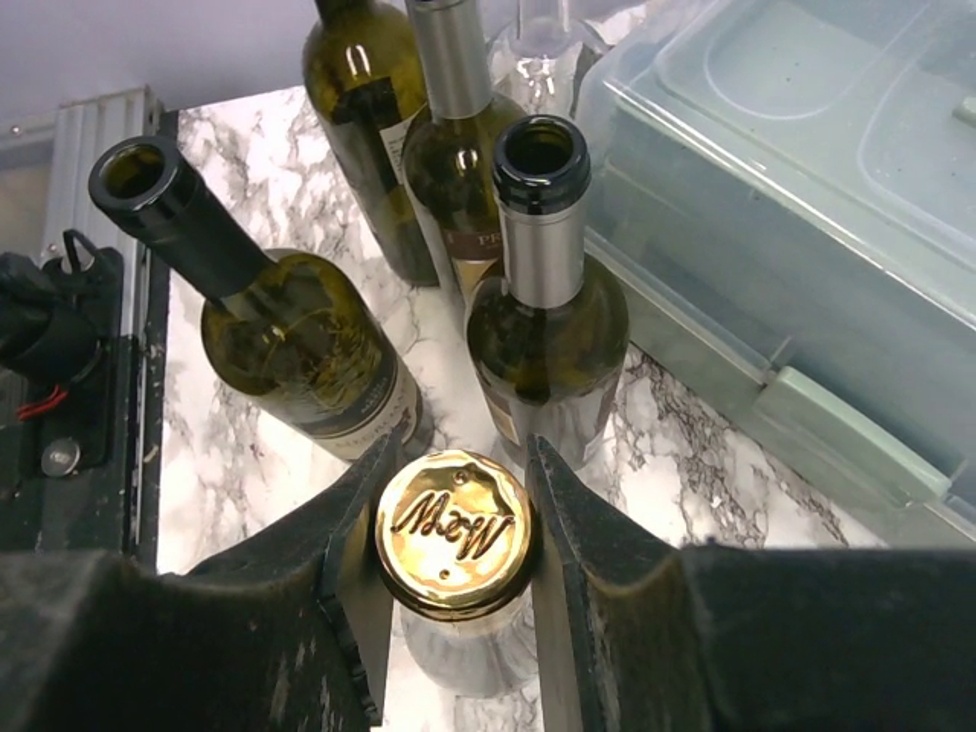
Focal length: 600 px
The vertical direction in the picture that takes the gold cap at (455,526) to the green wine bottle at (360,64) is up.
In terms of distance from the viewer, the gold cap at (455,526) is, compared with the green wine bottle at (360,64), closer.
